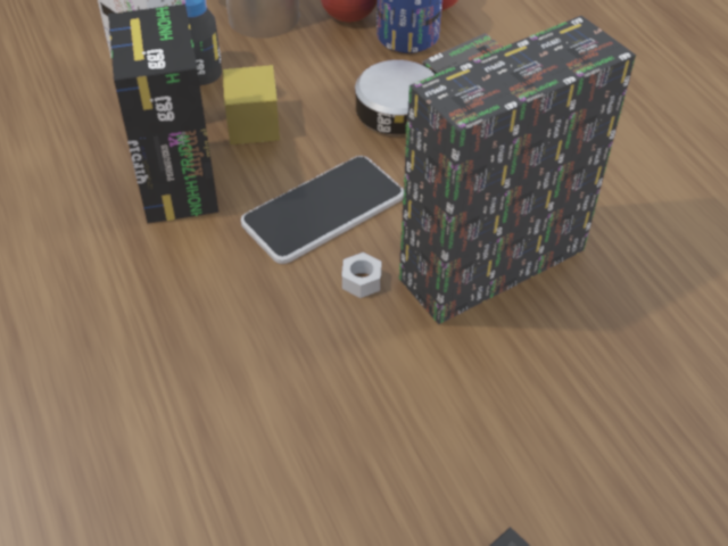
### Measure the box at (163, 112) to the nut at (361, 283), straight line. Roughly is fine.
22 cm

### Measure the can at (387, 94) to pixel (231, 23), straight line. Roughly is fine.
24 cm

### Measure pixel (602, 230) to pixel (380, 18), straight line. Roughly is fine.
34 cm

### Measure pixel (288, 313) to pixel (13, 65), straight line. Roughly is fine.
47 cm

### Measure pixel (216, 138) to pixel (340, 259), straight line. Roughly is fine.
21 cm

### What's the camera depth reading for the can at (387, 94)? Roughly is fine.
94 cm

### In this picture, how far from the camera is the nut at (361, 283)? Roughly is fine.
81 cm

